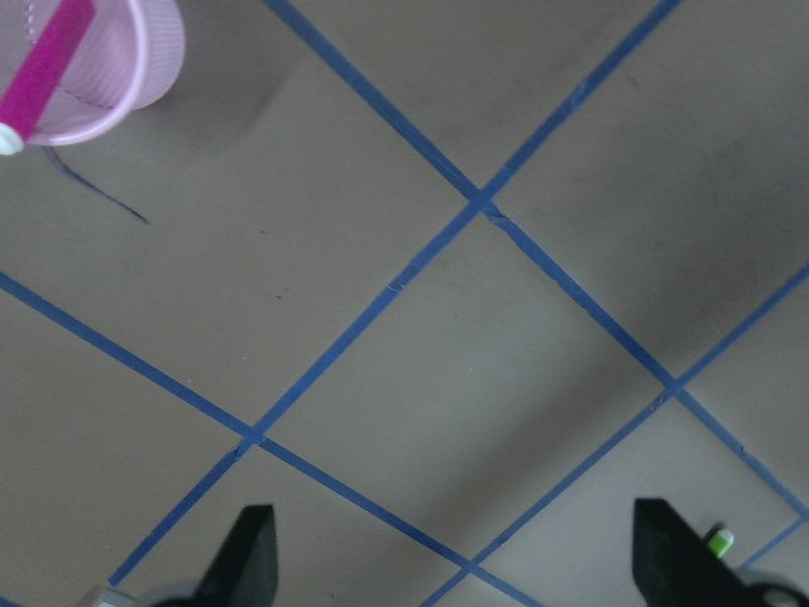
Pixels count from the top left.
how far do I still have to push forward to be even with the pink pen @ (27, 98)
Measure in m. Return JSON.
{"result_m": 0.099}
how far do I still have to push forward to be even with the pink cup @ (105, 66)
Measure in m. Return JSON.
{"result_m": 0.183}
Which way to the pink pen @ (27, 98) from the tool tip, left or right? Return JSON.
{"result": "left"}
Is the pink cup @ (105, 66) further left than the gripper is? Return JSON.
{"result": true}
